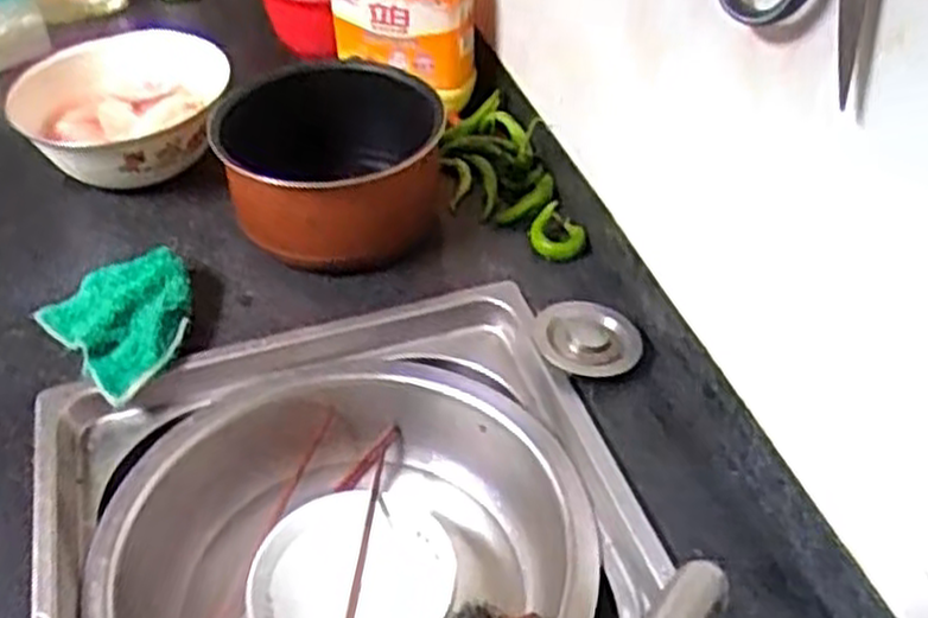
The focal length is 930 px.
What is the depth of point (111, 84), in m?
0.912
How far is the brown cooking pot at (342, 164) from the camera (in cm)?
87.4
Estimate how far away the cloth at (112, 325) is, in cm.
77.1
